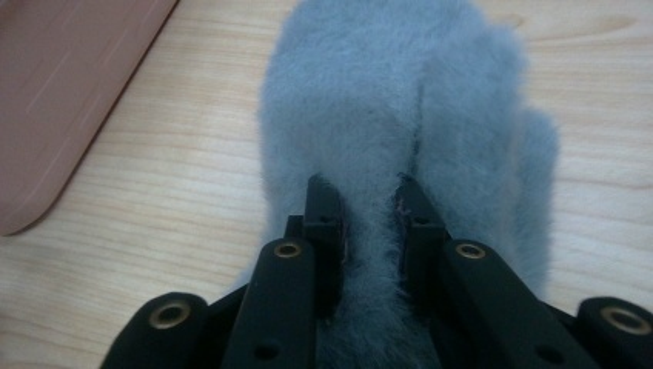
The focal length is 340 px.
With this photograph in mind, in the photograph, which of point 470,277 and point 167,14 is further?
point 167,14

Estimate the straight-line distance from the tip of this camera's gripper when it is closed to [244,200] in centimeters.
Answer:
7.0

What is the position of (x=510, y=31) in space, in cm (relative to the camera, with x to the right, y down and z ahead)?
(9.9, -8.2, 17.7)

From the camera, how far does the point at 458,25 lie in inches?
5.26

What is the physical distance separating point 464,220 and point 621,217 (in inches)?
3.33

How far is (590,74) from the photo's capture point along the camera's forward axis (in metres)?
0.162

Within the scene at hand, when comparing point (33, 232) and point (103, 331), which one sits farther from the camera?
point (33, 232)

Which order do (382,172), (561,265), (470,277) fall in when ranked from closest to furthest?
(470,277)
(382,172)
(561,265)

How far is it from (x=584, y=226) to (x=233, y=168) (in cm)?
15.9

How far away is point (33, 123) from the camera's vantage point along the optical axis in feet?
0.524

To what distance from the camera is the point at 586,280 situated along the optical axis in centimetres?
12.6

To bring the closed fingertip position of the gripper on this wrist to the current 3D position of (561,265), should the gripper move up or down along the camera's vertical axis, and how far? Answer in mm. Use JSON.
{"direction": "down", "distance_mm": 22}

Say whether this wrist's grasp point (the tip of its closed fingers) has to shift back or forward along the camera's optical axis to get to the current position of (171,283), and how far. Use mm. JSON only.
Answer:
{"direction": "forward", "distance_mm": 38}

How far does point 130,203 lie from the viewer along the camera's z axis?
0.565 ft

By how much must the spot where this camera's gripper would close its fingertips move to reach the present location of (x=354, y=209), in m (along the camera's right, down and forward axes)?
(-0.001, -0.001, -0.017)

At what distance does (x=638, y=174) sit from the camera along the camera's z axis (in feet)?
0.455

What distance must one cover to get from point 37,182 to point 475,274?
0.202m

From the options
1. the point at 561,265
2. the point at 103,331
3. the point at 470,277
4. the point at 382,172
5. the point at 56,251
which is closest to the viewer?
the point at 470,277

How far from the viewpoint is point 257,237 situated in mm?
154

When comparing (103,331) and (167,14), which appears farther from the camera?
(167,14)

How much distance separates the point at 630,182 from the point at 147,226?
21.8 cm

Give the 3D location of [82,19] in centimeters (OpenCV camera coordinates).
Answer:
(-12.7, -8.7, 17.3)

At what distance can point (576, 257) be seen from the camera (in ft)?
0.424

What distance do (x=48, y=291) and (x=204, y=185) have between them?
0.087 meters

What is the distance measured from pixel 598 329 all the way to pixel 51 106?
22.3 centimetres

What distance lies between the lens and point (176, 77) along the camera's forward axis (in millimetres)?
207

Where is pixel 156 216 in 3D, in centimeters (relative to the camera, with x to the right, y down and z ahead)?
(-8.5, 1.5, 16.7)
